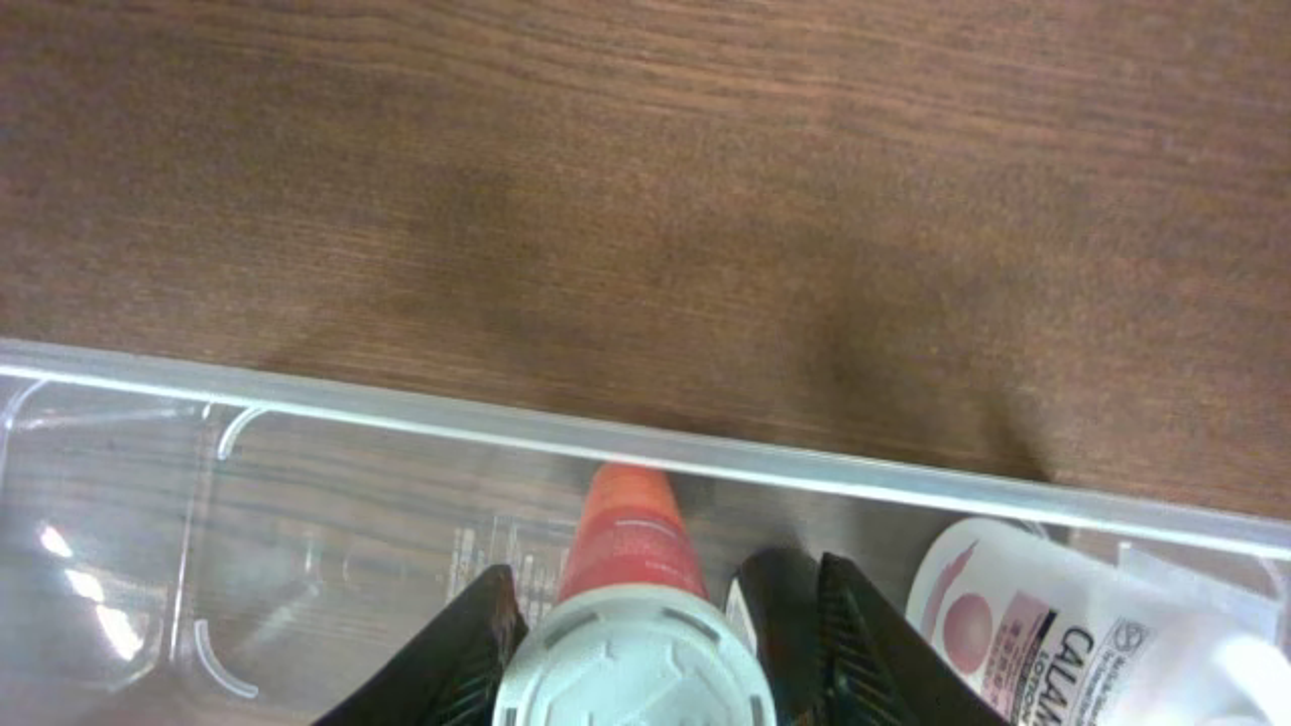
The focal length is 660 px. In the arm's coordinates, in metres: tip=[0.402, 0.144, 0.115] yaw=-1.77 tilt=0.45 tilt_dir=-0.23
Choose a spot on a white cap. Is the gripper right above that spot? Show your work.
White cap: pixel (634, 658)
Going straight down, the gripper lands at: (638, 600)
Gap right in the picture ≈ 0.000 m
Gap up in the picture ≈ 0.002 m
Picture right, in the arm's axes = (cos(yaw), sin(yaw)) = (cos(-1.77), sin(-1.77)) = (-0.198, -0.980)
Picture up, in the arm's axes = (-sin(yaw), cos(yaw)) = (0.980, -0.198)
Move = gap right × picture right + gap up × picture up = 0.000 × (-0.198, -0.980) + 0.002 × (0.980, -0.198) = (0.002, 0.000) m
New position = tip + move = (0.402, 0.144) + (0.002, 0.000) = (0.404, 0.144) m
Length of the move = √(0.002² + 0.000²) = 0.002 m
Lined up (within 0.02 m)? 0.002 < 0.02, so yes
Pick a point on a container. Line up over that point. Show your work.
Container: pixel (253, 515)
Going straight down, the gripper lands at: (638, 600)
Gap right in the picture ≈ -0.129 m
Gap up in the picture ≈ -0.017 m (measured parallel to the ground, though from here the point appears above the landing spot)
Picture right, in the arm's axes = (cos(yaw), sin(yaw)) = (cos(-1.77), sin(-1.77)) = (-0.198, -0.980)
Picture up, in the arm's axes = (-sin(yaw), cos(yaw)) = (0.980, -0.198)
Move = gap right × picture right + gap up × picture up = -0.129 × (-0.198, -0.980) + (-0.017) × (0.980, -0.198) = (0.009, 0.130) m
New position = tip + move = (0.402, 0.144) + (0.009, 0.130) = (0.411, 0.274) m
Length of the move = √(0.009² + 0.130²) = 0.130 m
Lined up before the move (within 0.02 m)? 0.130 ≥ 0.02, so no
